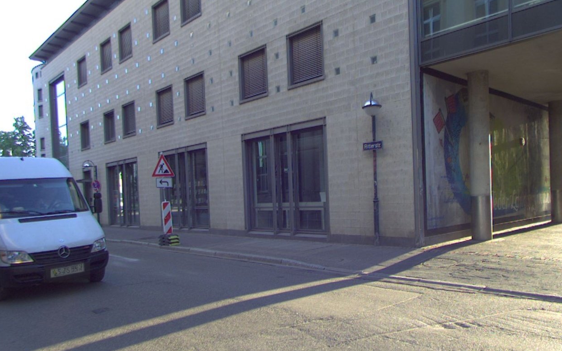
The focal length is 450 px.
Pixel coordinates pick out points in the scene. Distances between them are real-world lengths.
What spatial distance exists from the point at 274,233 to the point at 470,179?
6026 mm

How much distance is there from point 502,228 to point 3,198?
13291 millimetres

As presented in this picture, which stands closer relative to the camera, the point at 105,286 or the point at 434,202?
the point at 105,286

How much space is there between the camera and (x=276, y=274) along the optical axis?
28.8 ft

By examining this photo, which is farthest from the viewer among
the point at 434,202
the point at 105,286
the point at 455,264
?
the point at 434,202

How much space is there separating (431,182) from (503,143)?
4.64 m

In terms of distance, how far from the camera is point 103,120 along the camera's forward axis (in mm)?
24410

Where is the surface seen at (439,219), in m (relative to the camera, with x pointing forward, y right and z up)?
(11.28, 3.96, -1.06)

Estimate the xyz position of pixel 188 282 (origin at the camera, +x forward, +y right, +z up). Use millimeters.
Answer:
(8069, -1696, -1875)

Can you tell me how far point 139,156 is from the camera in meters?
21.3

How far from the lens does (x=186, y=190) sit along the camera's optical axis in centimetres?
1860

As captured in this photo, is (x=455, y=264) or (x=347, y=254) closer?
(x=455, y=264)

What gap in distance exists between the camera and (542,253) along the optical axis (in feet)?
29.3

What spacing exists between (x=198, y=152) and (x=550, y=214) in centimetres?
1441

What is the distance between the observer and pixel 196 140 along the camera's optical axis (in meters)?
17.7

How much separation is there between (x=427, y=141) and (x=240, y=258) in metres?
5.40

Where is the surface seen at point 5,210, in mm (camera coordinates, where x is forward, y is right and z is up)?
(7703, -4771, -581)

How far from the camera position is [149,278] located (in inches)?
340

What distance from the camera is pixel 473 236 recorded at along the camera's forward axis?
12.3 meters

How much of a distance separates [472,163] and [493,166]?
1673mm

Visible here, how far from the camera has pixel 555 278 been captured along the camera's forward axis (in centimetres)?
706

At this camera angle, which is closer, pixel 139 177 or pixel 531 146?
pixel 531 146

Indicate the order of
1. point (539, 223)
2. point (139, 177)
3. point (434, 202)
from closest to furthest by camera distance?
point (434, 202), point (539, 223), point (139, 177)
